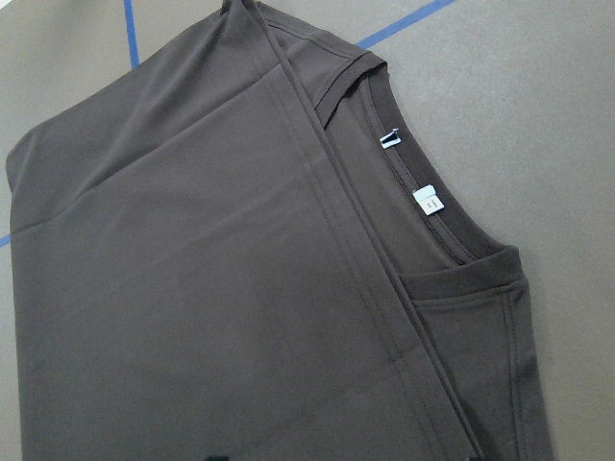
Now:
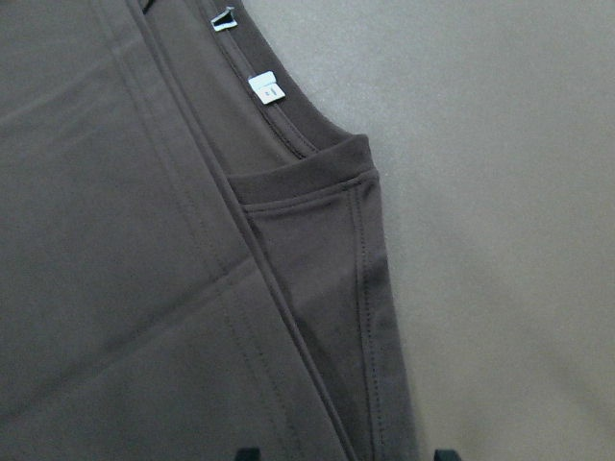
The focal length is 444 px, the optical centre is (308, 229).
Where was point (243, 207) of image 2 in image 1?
[413, 302]
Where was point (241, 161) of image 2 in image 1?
[410, 263]
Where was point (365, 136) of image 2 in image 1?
[515, 248]
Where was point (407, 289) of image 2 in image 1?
[554, 385]
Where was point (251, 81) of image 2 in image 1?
[415, 193]
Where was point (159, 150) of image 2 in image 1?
[345, 249]
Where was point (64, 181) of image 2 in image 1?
[276, 271]
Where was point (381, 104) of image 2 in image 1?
[530, 217]
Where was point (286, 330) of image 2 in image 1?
[452, 407]
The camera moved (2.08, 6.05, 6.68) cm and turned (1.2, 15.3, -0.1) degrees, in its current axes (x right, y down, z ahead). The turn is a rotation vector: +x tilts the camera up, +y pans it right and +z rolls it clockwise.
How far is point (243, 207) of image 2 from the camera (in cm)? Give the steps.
Match in image 1: (413, 302)
Lens distortion: small
Without the rotation = (413, 302) rotated by (-1.2, -15.3, 0.1) degrees = (293, 310)
Parallax in y = 310 − 207 = 103 px
Pixels from centre = 310 − 229 = 81 px
Depth = (focal length × move down − pixels from centre × move ahead) ÷ parallax = (444 × 6.05 − 81 × 6.68) ÷ 103 = (2686.2 − 541.08) ÷ 103 = 2145.12 ÷ 103 = 20.8 cm
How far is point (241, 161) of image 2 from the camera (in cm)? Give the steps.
Match in image 1: (410, 263)
Lens distortion: small
Without the rotation = (410, 263) rotated by (-1.2, -15.3, 0.1) degrees = (290, 272)
Parallax in y = 272 − 161 = 111 px
Pixels from centre = 272 − 229 = 43 px
Depth = (focal length × move down − pixels from centre × move ahead) ÷ parallax = (444 × 6.05 − 43 × 6.68) ÷ 111 = (2686.2 − 287.24) ÷ 111 = 2398.96 ÷ 111 = 21.6 cm
